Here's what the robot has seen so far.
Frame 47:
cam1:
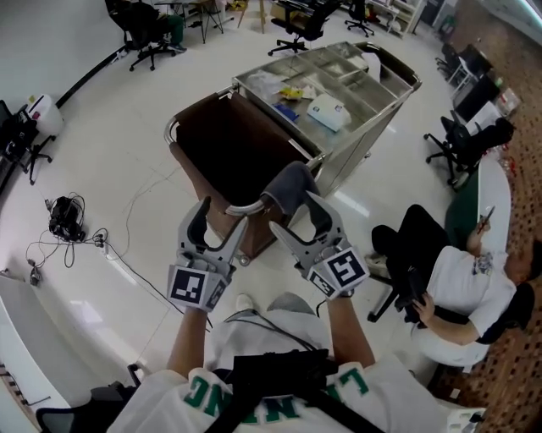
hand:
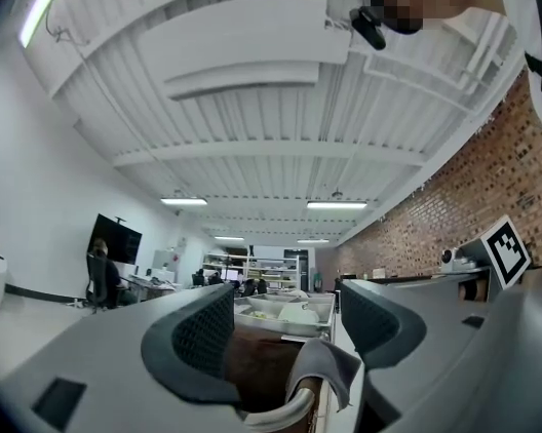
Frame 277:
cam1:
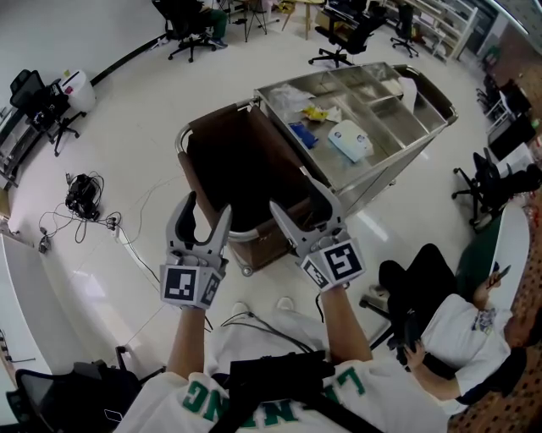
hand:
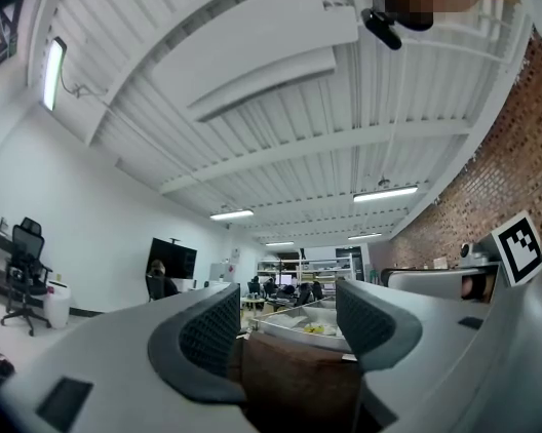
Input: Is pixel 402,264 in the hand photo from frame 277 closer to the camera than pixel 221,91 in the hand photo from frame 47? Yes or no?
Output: no
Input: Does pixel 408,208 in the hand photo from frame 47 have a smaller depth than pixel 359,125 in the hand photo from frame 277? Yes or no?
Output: no
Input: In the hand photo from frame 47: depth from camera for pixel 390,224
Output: 2.77 meters
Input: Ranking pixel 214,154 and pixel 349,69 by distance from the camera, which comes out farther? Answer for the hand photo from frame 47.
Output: pixel 214,154
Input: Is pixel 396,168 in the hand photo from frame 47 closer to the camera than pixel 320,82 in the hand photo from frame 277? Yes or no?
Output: no
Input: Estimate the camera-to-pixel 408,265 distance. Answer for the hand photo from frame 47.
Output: 2.11 meters
